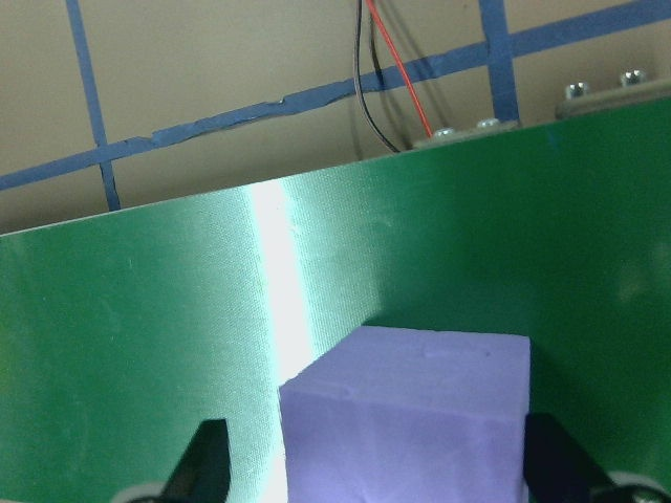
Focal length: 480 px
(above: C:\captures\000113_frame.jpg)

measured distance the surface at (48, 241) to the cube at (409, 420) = 0.198 meters.
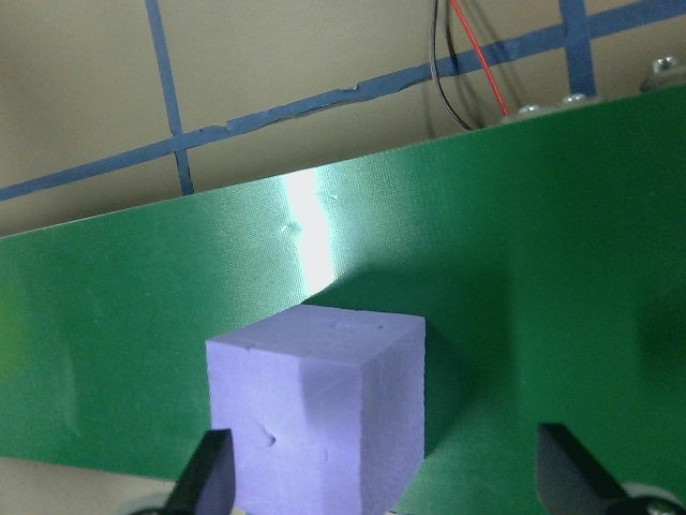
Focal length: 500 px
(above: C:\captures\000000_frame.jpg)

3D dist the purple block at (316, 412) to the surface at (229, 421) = 0.037 meters.
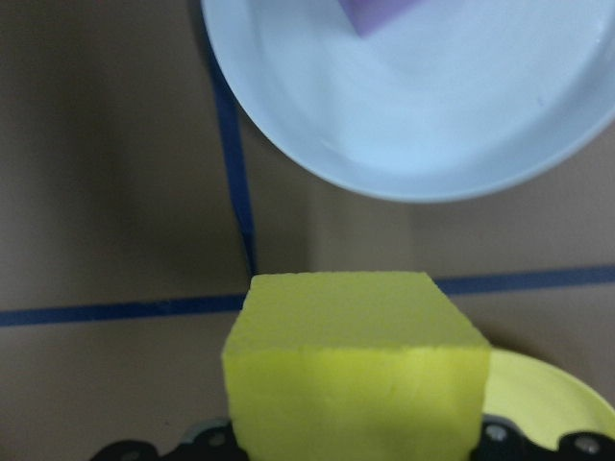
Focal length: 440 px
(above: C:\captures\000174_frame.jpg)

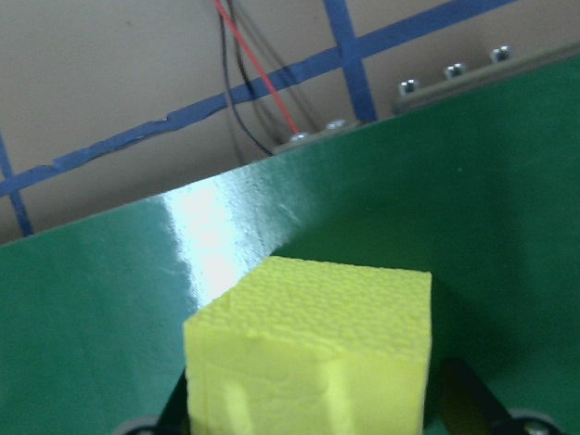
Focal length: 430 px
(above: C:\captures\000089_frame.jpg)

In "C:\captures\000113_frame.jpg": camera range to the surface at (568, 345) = 0.149 meters.
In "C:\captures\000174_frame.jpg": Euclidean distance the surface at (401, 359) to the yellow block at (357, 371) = 0.010 meters.
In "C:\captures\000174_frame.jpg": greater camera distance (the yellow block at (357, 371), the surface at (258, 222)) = The surface at (258, 222).
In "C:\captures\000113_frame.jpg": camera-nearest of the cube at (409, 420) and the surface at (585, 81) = The cube at (409, 420).
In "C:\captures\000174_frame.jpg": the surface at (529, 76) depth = 0.190 meters.
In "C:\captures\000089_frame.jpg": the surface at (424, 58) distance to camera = 0.191 meters.
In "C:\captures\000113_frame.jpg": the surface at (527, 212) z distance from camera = 0.147 meters.
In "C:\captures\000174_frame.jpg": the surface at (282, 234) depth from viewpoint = 0.228 meters.
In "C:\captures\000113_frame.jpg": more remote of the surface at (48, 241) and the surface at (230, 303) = The surface at (48, 241).
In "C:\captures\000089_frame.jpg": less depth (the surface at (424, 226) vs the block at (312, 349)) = The block at (312, 349).
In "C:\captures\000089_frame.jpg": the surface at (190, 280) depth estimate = 0.172 meters.
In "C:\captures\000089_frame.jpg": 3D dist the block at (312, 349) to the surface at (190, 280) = 0.081 meters.
